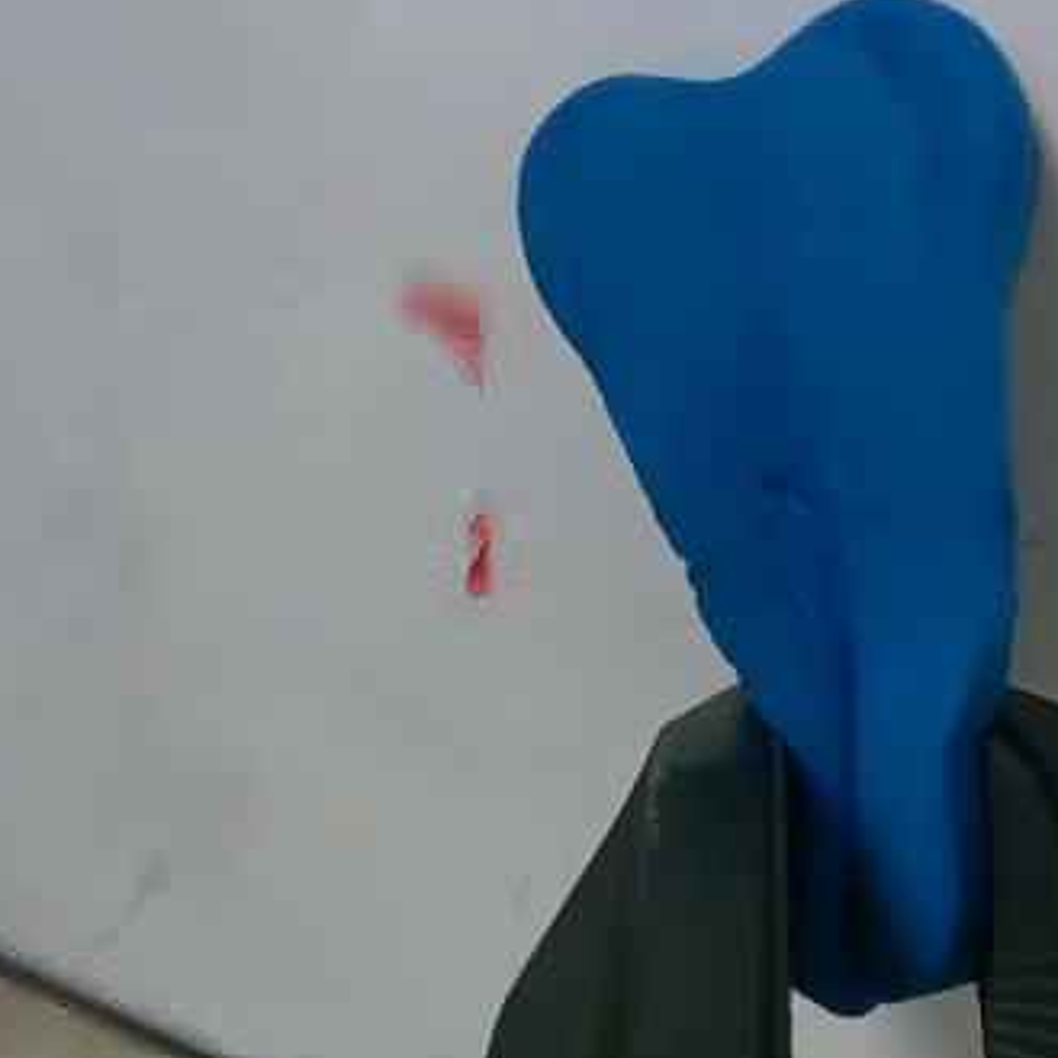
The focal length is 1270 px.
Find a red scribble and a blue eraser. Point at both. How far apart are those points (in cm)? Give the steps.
Red scribble: at (448, 310), depth ≈ 10.7 cm
Blue eraser: at (776, 252), depth ≈ 8.9 cm
Gap in the image plane ≈ 2.7 cm
Depth gap = 10.7 − 8.9 = 1.8 cm
Total distance = √(gap in the image plane² + depth gap²) = √(2.7² + 1.8²) = 3.2 cm
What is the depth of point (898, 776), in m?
0.084
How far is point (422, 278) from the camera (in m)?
0.107
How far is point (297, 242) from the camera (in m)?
0.109
